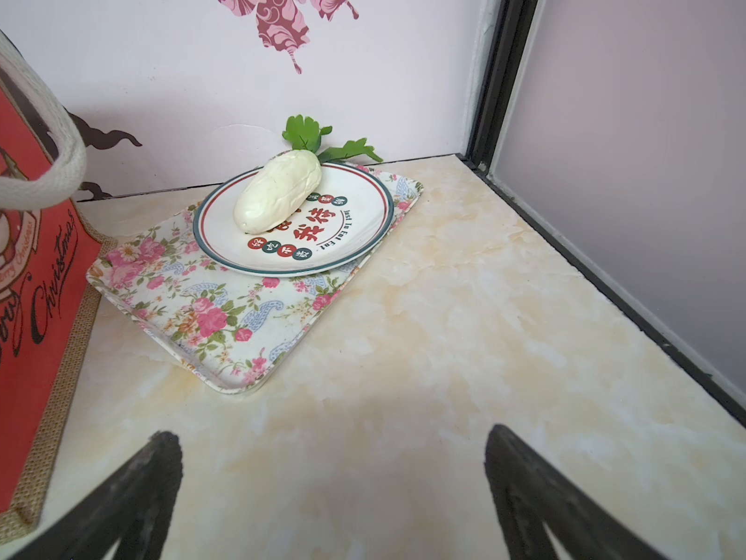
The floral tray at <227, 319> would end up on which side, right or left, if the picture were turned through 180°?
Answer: right
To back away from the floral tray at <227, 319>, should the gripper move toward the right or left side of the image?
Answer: right
